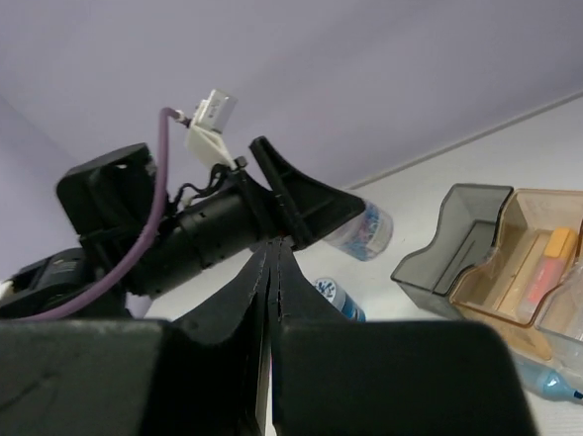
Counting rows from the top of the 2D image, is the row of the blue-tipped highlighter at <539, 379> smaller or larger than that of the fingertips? The row number is larger for the blue-tipped highlighter at <539, 379>.
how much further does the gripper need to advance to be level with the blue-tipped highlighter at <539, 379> Still 1.5 centimeters.
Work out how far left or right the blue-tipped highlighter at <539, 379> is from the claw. For the blue-tipped highlighter at <539, 379>: 22.3 centimeters right.
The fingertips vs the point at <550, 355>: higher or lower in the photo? In the photo, the fingertips appear higher than the point at <550, 355>.
